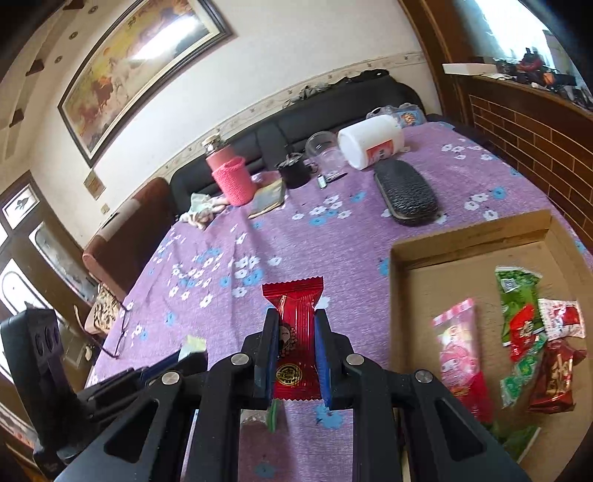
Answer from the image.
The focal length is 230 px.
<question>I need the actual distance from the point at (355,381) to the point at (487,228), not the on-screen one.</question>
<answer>19.7 centimetres</answer>
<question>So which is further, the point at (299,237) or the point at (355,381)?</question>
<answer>The point at (299,237)</answer>
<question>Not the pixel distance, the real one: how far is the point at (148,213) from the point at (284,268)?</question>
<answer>158.4 centimetres</answer>
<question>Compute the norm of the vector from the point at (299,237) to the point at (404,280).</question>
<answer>17.2 centimetres</answer>
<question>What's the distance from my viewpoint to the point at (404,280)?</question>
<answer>20.6 centimetres</answer>
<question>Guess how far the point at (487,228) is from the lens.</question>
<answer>15.7 centimetres</answer>
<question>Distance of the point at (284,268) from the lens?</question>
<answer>29.7 centimetres</answer>
